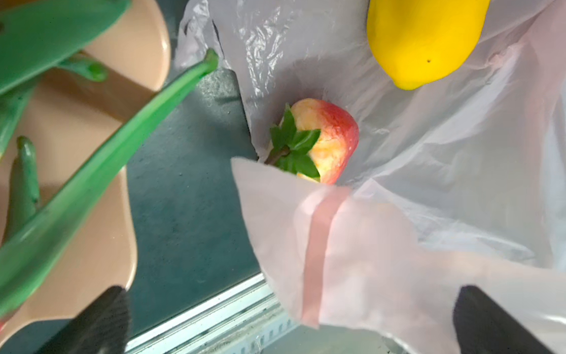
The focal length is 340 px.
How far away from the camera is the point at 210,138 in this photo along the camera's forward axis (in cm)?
20.4

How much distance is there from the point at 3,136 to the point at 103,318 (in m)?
0.073

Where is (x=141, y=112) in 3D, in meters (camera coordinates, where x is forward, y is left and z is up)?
(0.096, 0.040, 0.017)

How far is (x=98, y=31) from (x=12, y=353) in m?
0.235

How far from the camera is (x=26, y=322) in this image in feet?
0.464

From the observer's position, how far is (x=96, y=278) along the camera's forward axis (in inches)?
5.33

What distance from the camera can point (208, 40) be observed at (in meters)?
0.165

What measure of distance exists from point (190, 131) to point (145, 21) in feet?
0.359

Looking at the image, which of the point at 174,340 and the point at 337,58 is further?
the point at 174,340

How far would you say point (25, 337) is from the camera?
0.228 m

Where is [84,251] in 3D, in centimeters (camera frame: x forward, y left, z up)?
(13.2, 7.2, -2.4)

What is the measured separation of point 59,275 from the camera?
0.136 m

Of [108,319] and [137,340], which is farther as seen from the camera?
[137,340]

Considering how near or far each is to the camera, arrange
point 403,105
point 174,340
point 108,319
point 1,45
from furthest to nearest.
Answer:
point 174,340 > point 403,105 > point 108,319 > point 1,45

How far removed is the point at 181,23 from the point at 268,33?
47mm

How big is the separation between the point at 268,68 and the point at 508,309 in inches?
5.91

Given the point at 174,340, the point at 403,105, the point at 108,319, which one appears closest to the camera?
the point at 108,319

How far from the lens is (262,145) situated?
0.227m

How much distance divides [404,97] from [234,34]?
0.153 meters

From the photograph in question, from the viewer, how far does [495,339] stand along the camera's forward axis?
8.3 cm

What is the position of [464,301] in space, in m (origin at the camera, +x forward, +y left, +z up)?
(0.097, -0.049, -0.031)

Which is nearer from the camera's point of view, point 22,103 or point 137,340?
point 22,103

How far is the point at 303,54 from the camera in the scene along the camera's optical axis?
0.648 feet
